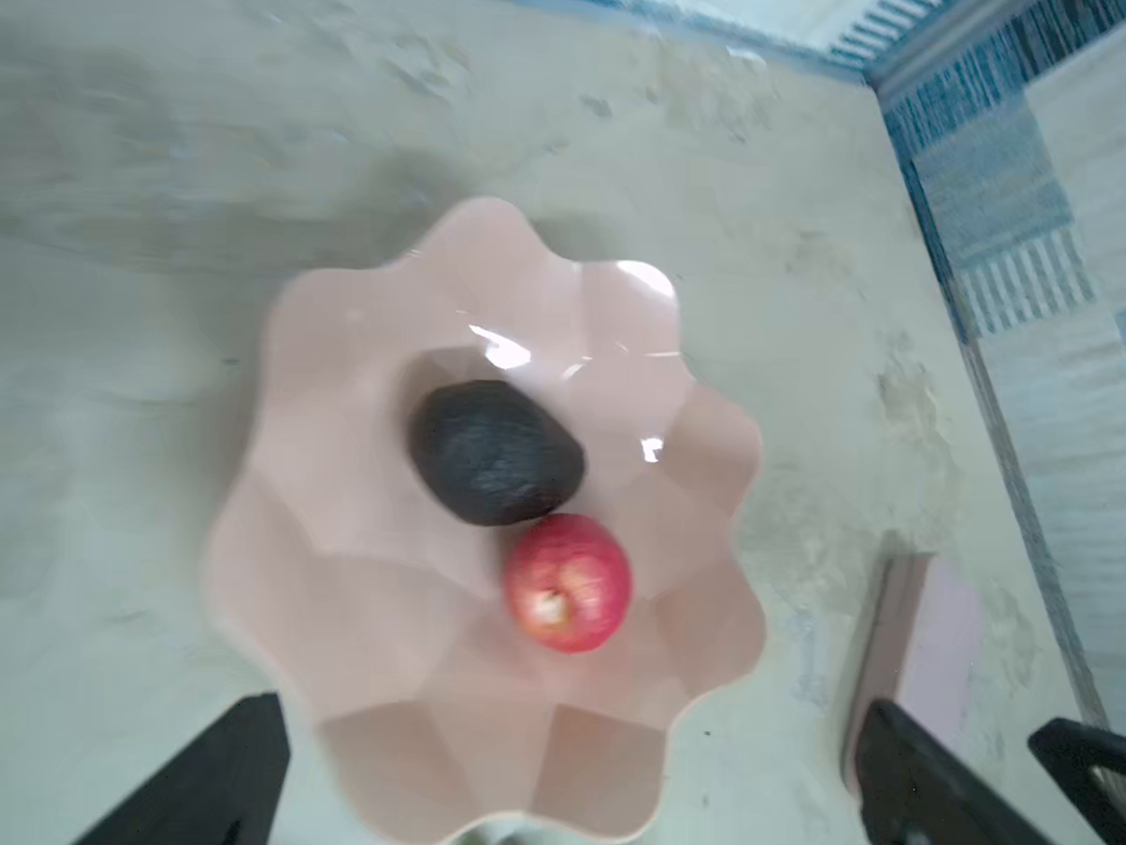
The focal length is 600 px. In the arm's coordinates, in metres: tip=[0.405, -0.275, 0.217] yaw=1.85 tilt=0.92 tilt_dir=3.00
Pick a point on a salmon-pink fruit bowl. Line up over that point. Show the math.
Salmon-pink fruit bowl: at (465, 724)
Spot straight below the gripper: (360, 677)
Error right in the picture ≈ 0.046 m
Error up in the picture ≈ -0.018 m
Picture right, in the arm's axes = (cos(yaw), sin(yaw)) = (cos(1.85), sin(1.85)) = (-0.276, 0.961)
Picture up, in the arm's axes = (-sin(yaw), cos(yaw)) = (-0.961, -0.276)
Move = error right × picture right + error up × picture up = 0.046 × (-0.276, 0.961) + (-0.018) × (-0.961, -0.276) = (0.005, 0.049) m
New position = tip + move = (0.405, -0.275) + (0.005, 0.049) = (0.410, -0.226) m
Length of the move = √(0.005² + 0.049²) = 0.049 m
Lined up before moving (within 0.02 m)? 0.049 ≥ 0.02, so no
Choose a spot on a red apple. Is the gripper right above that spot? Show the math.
Red apple: at (566, 571)
Spot straight below the gripper: (360, 677)
Error right in the picture ≈ 0.078 m
Error up in the picture ≈ 0.038 m
Picture right, in the arm's axes = (cos(yaw), sin(yaw)) = (cos(1.85), sin(1.85)) = (-0.276, 0.961)
Picture up, in the arm's axes = (-sin(yaw), cos(yaw)) = (-0.961, -0.276)
Move = error right × picture right + error up × picture up = 0.078 × (-0.276, 0.961) + 0.038 × (-0.961, -0.276) = (-0.058, 0.064) m
New position = tip + move = (0.405, -0.275) + (-0.058, 0.064) = (0.347, -0.211) m
Length of the move = √((-0.058)² + 0.064²) = 0.086 m
Lined up (within 0.02 m)? 0.086 ≥ 0.02, so no
